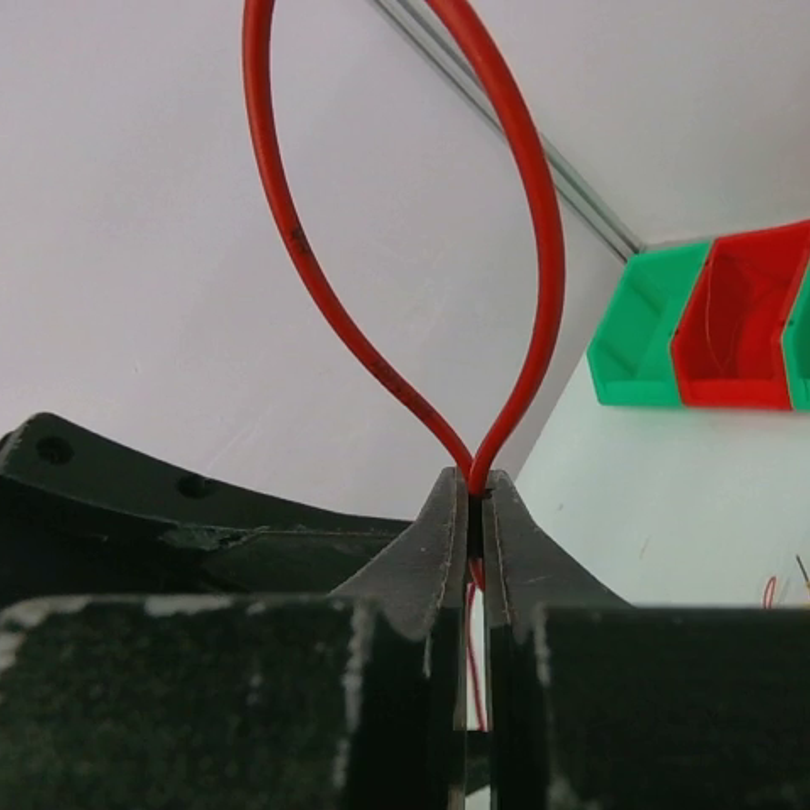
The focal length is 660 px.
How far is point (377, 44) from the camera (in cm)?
75.0
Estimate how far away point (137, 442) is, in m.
0.66
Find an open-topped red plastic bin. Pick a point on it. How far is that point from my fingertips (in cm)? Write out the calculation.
Where the fingertips would meet: at (477, 484), depth ≈ 14.9 cm
Open-topped red plastic bin: at (724, 345), depth ≈ 69.2 cm
Forward = object depth − fingertip depth = 69.2 − 14.9 = 54.3 cm
Right of the fingertips ≈ 25.5 cm
Down from the fingertips ≈ -8.4 cm
Distance = √(forward² + right² + down²) = √(54.3² + 25.5² + (-8.4)²) = 60.6 cm
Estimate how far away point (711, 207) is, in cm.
81.7
